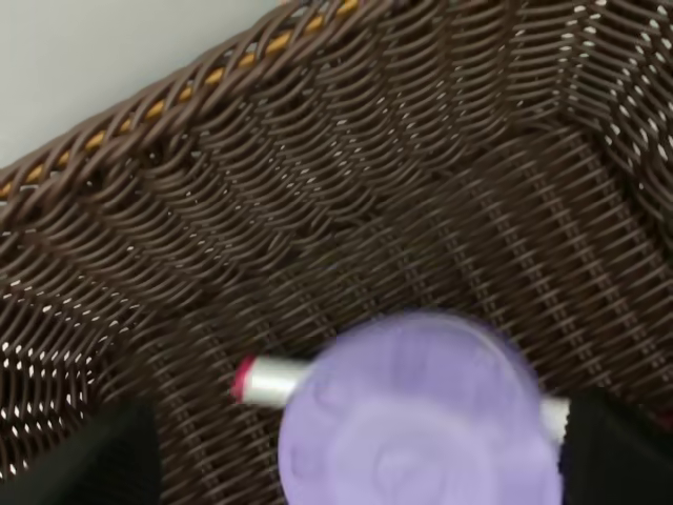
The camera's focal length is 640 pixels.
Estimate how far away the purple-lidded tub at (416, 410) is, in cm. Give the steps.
Actual span ~ 7.2 cm
Opposite edges: (286, 408), (538, 408)
Apparent span = 538 - 286 = 252 px
Depth = focal length * actual span / apparent span = 640 * 7.2 / 252 = 18.3 cm
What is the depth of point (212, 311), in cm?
27.2
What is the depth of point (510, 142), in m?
0.267
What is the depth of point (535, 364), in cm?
24.9
